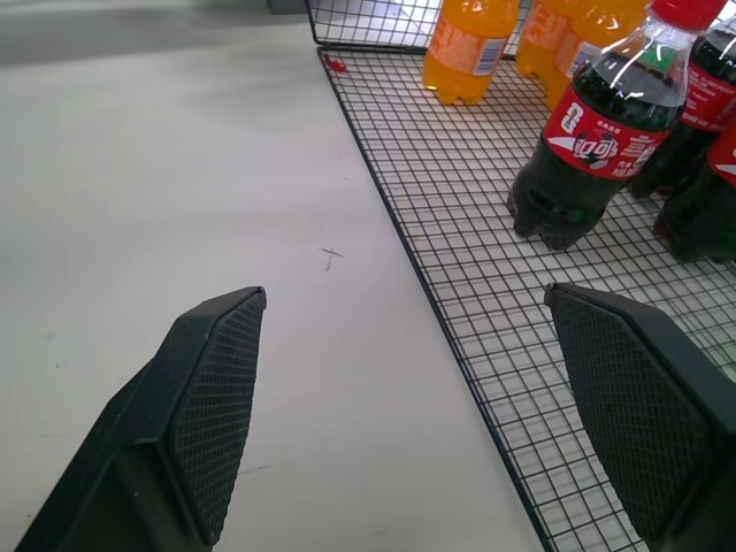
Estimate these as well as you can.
Estimate the real-world distance between the spot at (559, 143) and the spot at (478, 121).
(1) 15 centimetres
(2) 7 centimetres
1
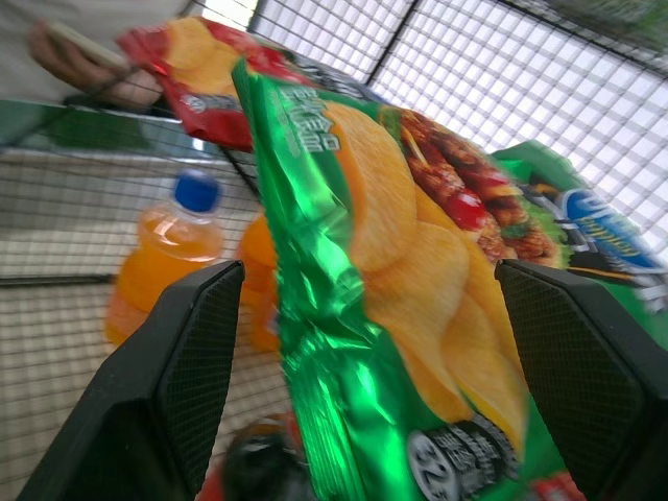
Estimate the real-world distance between the spot at (214, 208) and the spot at (458, 150).
(1) 74 centimetres
(2) 16 centimetres
(3) 35 centimetres
(4) 7 centimetres
2
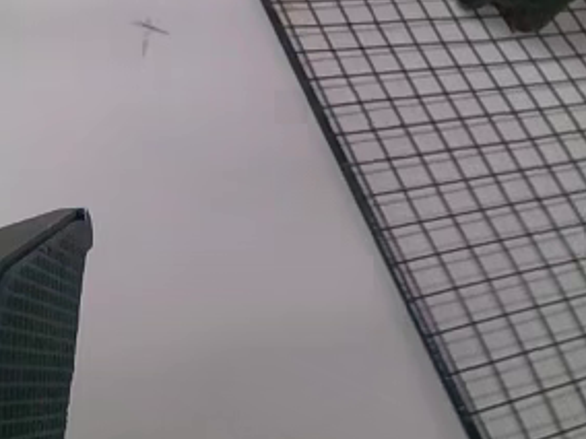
Estimate the real-world distance between the spot at (508, 81) and the spot at (494, 170).
(1) 12 centimetres
(2) 5 centimetres
(3) 8 centimetres
(4) 18 centimetres
2
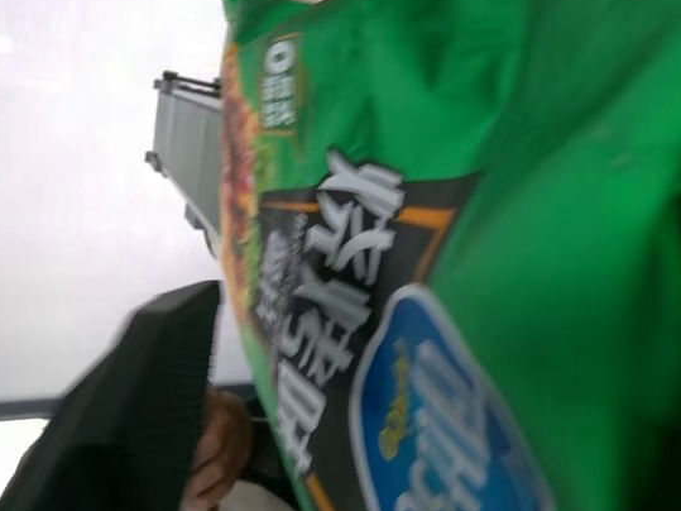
Estimate the real-world distance between the spot at (180, 313) and the spot at (383, 178).
(1) 4 centimetres
(2) 6 centimetres
1
